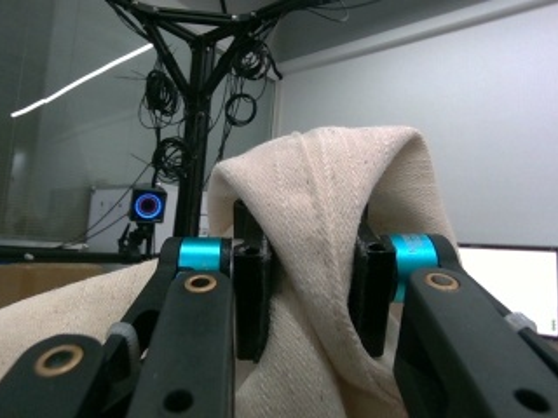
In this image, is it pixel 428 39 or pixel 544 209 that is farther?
pixel 428 39

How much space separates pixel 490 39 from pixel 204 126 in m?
2.362

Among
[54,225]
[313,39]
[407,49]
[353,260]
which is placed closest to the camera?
[353,260]

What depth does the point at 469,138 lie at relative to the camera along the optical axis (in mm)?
2829

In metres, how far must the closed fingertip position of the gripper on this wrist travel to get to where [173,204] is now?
1.496

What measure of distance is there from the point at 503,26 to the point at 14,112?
11.001ft

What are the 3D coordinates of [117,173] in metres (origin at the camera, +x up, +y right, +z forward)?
(0.265, -1.194, 2.736)

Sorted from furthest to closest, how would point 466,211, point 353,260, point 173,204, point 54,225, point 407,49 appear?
point 407,49 > point 466,211 > point 54,225 > point 173,204 > point 353,260

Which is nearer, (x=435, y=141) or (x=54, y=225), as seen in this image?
(x=54, y=225)

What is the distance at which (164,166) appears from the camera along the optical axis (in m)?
1.552

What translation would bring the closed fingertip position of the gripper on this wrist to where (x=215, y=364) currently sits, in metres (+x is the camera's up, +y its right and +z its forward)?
(-0.016, -0.012, -0.060)

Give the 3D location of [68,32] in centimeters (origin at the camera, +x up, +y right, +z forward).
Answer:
(123.3, -146.2, 253.9)

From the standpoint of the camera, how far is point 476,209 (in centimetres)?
275.8

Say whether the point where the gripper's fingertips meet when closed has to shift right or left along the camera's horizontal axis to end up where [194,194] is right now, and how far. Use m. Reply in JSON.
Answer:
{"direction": "left", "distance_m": 0.343}

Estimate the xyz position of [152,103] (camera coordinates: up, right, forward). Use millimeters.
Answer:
(460, -551, 1619)

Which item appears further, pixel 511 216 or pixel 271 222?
pixel 511 216

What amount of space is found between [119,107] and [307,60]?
200.8 cm

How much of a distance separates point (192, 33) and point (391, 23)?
230.3 centimetres

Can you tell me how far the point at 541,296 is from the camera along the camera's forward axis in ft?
5.149

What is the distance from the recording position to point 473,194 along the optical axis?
2777mm

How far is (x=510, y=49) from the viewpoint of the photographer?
8.882 feet

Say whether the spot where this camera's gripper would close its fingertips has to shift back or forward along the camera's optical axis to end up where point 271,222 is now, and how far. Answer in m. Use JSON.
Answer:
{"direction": "back", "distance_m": 0.021}

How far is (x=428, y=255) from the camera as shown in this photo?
9.0cm

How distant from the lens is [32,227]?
234.5cm

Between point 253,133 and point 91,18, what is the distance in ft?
5.625

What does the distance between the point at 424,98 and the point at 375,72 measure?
0.550 m

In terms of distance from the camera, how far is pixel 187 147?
1548 millimetres
